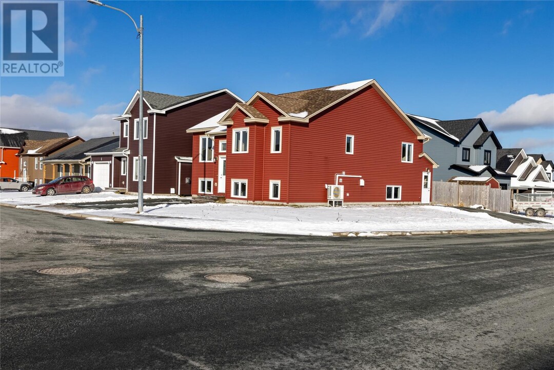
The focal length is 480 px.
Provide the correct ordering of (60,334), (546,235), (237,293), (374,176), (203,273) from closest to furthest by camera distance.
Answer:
(60,334)
(237,293)
(203,273)
(546,235)
(374,176)

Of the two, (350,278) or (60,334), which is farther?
(350,278)

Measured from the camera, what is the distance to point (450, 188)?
137ft

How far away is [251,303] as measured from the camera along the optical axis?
6766 mm

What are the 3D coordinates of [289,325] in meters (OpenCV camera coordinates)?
(0.15, 1.72, 5.87)

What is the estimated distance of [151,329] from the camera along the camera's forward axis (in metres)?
5.52

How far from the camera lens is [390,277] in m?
9.11

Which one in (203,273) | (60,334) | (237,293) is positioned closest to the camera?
(60,334)

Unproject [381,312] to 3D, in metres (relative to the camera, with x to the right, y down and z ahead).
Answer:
(1.45, 1.75, 6.59)

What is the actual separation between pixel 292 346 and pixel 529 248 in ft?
41.9

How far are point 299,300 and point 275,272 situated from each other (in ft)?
7.40

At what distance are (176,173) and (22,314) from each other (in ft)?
117

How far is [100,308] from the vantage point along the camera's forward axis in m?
6.30

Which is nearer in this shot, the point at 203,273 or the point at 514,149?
the point at 203,273

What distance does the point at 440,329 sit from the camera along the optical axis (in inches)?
232

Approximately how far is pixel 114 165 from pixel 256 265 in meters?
39.6

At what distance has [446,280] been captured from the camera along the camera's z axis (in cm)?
905

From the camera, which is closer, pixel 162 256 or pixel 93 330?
pixel 93 330

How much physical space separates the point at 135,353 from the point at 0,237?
11.1 meters

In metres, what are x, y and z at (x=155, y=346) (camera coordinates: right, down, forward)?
(-1.27, 1.68, 4.96)

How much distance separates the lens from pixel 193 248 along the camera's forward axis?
12148 mm

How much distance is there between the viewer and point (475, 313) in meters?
6.74

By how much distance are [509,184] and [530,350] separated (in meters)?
60.7
